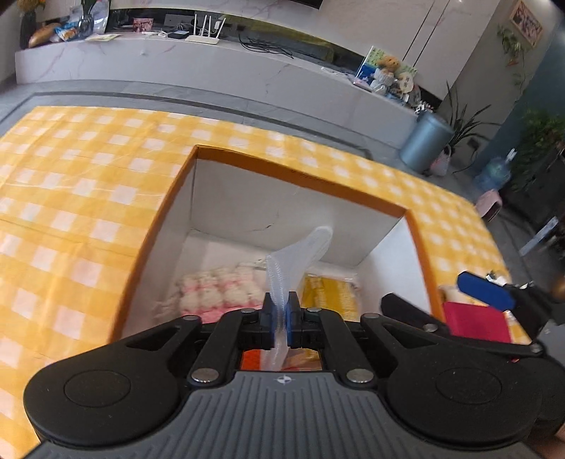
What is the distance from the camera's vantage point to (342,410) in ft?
0.161

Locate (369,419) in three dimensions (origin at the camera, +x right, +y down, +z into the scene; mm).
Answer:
(19, 41, 46)

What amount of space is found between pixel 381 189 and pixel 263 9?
4.977 feet

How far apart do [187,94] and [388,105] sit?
4.054 feet

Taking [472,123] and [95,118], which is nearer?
[95,118]

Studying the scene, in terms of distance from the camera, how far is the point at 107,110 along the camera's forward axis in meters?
0.375

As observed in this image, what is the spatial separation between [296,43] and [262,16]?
0.976ft

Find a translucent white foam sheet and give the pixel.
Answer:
(297, 260)

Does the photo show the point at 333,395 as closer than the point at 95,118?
Yes

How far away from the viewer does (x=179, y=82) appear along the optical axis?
131.3 cm

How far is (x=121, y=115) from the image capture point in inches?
14.85

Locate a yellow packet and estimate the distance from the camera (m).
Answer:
(330,295), 0.241 m

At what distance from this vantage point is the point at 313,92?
141.3cm

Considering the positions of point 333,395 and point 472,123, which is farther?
point 472,123

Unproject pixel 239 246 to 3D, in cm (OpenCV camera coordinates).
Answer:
(-4.8, 1.1, 28.7)

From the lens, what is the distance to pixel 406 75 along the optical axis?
143.2cm

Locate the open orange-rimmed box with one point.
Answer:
[300, 177]

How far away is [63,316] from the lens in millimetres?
175

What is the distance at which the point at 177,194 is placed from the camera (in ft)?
0.603

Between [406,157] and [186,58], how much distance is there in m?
1.523
